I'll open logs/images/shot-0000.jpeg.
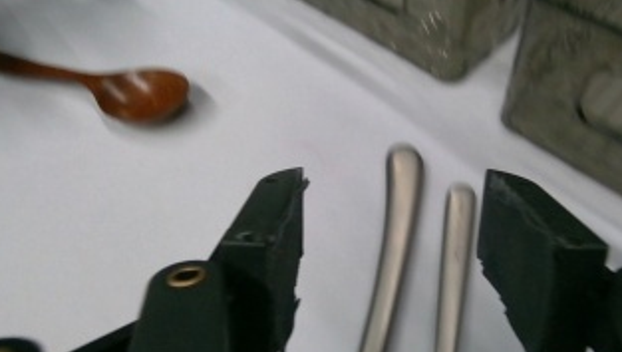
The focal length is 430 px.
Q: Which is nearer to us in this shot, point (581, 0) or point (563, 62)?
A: Point (563, 62)
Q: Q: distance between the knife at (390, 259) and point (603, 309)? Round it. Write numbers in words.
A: Twelve centimetres
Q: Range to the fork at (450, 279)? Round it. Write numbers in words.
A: Seventeen centimetres
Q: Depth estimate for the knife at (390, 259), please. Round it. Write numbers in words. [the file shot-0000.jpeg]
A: Eighteen centimetres
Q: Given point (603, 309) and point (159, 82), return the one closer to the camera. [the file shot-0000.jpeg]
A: Point (603, 309)
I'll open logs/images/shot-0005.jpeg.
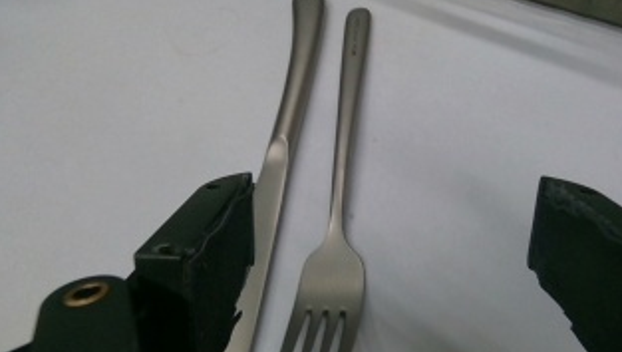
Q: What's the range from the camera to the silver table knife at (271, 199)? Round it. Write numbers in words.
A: Seventeen centimetres
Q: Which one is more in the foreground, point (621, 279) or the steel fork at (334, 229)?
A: Point (621, 279)
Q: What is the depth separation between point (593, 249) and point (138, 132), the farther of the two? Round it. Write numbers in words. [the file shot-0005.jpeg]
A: Fourteen centimetres
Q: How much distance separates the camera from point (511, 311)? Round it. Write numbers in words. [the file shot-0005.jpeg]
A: Thirteen centimetres
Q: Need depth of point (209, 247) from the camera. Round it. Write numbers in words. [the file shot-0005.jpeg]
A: Seven centimetres
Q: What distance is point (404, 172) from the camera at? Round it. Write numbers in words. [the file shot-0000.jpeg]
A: Twenty centimetres
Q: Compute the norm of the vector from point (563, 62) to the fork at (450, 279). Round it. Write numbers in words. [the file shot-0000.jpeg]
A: Ten centimetres
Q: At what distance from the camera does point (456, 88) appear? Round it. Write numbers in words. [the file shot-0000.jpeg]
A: Twenty-three centimetres
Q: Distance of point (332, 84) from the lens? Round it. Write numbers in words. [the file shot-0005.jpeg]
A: Twenty centimetres
